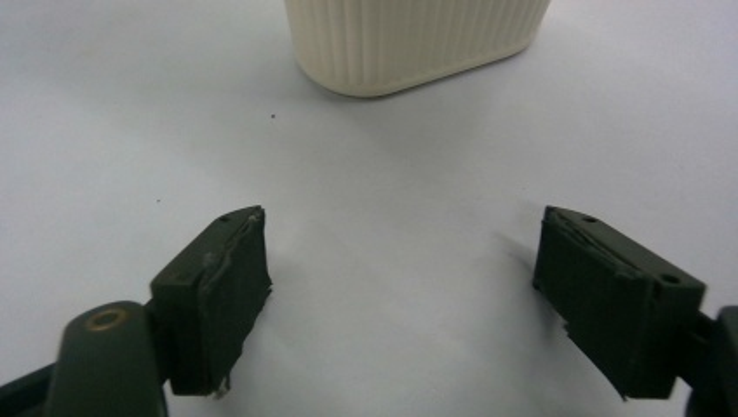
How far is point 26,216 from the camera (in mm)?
115

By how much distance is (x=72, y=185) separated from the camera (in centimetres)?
12.1

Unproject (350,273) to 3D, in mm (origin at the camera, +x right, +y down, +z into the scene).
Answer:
(-5, 18, 106)

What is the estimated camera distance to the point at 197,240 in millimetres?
74

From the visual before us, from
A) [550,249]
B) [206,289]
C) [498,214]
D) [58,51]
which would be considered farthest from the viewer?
[58,51]

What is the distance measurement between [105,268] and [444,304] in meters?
0.096

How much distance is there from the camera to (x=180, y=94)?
5.44 inches

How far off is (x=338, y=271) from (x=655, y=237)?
93mm

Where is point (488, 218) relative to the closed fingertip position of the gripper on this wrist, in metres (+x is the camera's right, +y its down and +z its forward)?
(0.027, -0.004, 0.001)

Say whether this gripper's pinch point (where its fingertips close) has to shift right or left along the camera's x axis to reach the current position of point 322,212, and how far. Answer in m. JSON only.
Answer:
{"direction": "left", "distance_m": 0.023}

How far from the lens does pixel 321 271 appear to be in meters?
0.106

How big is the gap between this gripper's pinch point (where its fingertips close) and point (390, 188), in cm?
1.4

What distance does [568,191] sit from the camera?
0.117 metres

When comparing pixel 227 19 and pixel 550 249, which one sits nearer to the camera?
pixel 550 249

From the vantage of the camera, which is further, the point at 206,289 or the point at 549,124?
the point at 549,124

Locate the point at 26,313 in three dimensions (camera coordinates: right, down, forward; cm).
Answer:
(-9.2, 2.9, 10.1)

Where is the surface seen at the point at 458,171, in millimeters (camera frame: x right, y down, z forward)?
(29, -12, 121)

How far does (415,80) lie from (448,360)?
0.092 metres

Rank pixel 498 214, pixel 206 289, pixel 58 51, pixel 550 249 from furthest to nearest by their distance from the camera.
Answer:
pixel 58 51, pixel 498 214, pixel 550 249, pixel 206 289

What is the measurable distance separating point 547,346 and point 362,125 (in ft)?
0.284

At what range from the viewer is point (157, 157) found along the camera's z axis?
0.125 metres

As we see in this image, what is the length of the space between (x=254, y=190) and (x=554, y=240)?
85 millimetres

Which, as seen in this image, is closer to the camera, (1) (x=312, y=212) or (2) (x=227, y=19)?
(1) (x=312, y=212)

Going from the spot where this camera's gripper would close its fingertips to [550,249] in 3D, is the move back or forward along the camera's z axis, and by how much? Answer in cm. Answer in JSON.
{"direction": "back", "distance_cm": 2.9}

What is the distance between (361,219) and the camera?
0.373ft

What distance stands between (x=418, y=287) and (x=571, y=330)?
3.9 cm

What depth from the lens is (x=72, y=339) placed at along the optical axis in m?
0.054
